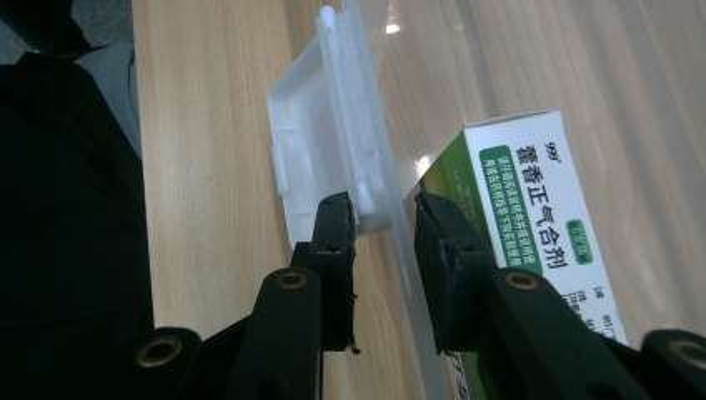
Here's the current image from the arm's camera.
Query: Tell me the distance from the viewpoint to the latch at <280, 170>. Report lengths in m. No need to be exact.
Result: I'd estimate 0.14 metres.
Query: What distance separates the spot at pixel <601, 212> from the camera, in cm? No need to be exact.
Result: Close to 19 centimetres.
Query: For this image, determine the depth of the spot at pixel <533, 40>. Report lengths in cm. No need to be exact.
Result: Maybe 21 centimetres.
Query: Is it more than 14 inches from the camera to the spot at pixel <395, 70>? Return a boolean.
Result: False
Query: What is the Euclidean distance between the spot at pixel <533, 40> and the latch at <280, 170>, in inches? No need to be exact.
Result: About 7 inches.
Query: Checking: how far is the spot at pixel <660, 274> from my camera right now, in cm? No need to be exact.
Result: It's about 18 centimetres away.
